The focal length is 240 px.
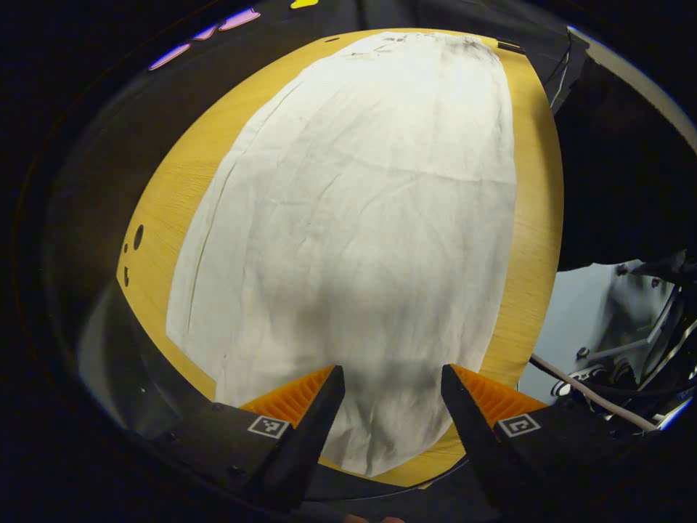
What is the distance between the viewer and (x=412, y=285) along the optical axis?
0.170 m

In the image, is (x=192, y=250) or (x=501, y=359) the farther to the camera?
(x=192, y=250)

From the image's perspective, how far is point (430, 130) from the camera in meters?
0.196

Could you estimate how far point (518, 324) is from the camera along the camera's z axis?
0.147 meters

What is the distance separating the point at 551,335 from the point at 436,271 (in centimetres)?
120.3

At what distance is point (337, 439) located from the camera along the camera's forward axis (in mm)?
150

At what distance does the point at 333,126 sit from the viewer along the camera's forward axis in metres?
0.219

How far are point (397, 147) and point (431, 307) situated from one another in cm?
17.2

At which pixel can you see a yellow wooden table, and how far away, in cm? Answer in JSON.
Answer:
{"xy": [536, 239], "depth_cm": 15.7}

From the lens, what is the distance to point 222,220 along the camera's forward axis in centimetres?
23.7

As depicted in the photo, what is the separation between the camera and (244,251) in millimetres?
217

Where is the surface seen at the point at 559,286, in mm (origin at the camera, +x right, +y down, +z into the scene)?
(1060, 145, 815)

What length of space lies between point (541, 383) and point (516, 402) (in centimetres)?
117.8

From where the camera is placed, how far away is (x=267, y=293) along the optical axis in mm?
199

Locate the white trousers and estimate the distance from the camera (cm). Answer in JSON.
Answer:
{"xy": [363, 239], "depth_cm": 18.6}

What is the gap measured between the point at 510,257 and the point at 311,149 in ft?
0.744

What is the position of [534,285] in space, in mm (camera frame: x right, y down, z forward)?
(156, 24, 150)

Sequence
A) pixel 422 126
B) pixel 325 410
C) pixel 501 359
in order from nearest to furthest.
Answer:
pixel 325 410 → pixel 501 359 → pixel 422 126

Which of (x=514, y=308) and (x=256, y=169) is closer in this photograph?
(x=514, y=308)
